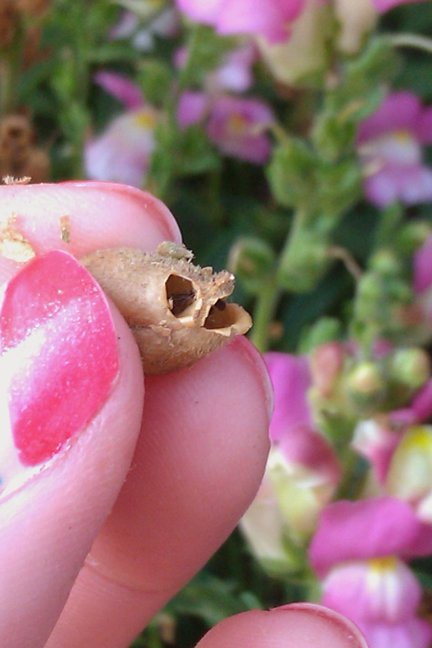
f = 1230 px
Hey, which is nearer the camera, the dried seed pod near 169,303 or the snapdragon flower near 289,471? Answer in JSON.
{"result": "dried seed pod"}
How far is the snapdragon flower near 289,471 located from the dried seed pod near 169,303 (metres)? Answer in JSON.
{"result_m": 0.052}
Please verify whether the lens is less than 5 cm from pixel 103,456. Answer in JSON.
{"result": false}
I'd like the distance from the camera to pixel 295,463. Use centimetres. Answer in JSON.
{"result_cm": 14.4}
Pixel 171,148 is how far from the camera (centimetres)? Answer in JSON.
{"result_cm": 17.5}
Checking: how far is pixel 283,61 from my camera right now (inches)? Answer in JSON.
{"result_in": 6.3}
